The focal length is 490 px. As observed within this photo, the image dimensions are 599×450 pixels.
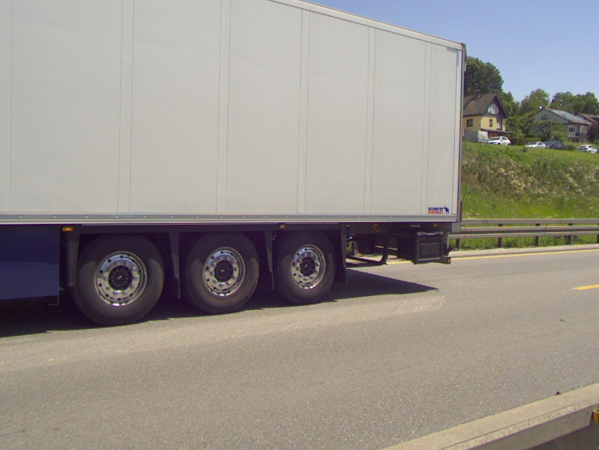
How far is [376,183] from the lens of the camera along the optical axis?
7503 mm

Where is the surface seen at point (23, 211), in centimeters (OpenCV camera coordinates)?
(-283, -13, 486)

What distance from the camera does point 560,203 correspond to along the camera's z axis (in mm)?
32452

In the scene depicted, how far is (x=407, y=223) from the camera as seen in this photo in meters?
8.76

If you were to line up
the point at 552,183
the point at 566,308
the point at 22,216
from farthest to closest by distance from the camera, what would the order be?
the point at 552,183, the point at 566,308, the point at 22,216

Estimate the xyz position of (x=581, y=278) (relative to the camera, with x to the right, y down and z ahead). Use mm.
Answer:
(5340, 954, 9978)

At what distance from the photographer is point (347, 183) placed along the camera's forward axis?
718cm

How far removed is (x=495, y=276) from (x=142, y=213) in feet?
23.3

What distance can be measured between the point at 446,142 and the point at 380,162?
4.98 feet

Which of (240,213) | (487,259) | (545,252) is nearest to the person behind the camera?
(240,213)

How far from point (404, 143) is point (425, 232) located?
6.17 ft

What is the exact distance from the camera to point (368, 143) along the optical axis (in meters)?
7.32

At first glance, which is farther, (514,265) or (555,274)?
(514,265)

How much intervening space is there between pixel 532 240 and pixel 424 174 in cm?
1105

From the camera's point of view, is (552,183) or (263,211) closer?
(263,211)

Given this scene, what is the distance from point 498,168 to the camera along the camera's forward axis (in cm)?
3669

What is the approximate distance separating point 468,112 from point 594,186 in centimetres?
4614

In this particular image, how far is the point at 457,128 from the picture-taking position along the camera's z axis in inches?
333

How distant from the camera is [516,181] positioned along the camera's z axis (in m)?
37.1

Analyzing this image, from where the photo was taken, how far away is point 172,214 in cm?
567

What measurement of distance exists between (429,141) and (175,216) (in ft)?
14.4

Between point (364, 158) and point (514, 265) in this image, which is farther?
point (514, 265)

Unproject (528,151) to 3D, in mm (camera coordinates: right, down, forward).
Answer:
(22279, -6940, 50149)
